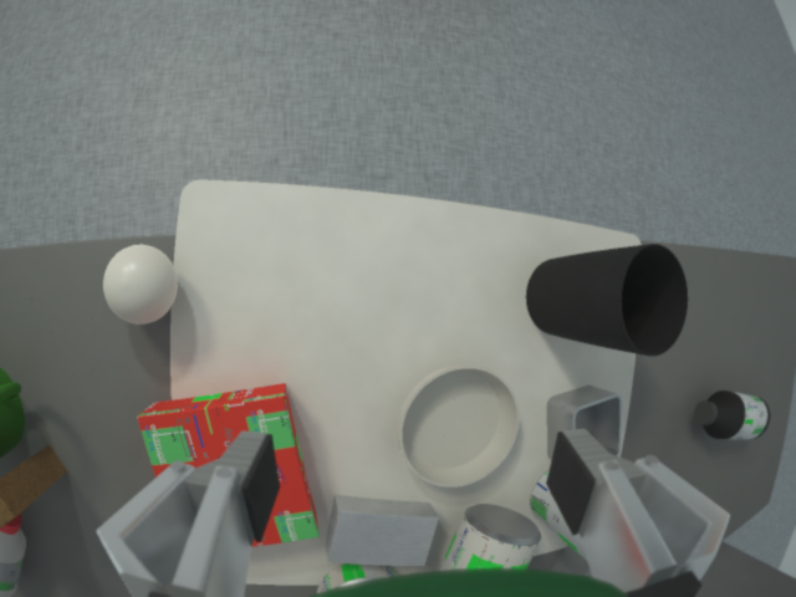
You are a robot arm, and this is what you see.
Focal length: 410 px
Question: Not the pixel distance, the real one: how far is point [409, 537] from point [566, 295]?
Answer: 0.236 m

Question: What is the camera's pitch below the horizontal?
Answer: 76 deg

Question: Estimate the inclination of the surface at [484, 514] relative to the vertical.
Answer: 0 deg

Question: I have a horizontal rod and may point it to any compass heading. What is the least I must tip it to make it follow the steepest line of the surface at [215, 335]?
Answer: 0 deg

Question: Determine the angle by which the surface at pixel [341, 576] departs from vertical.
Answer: 0 deg

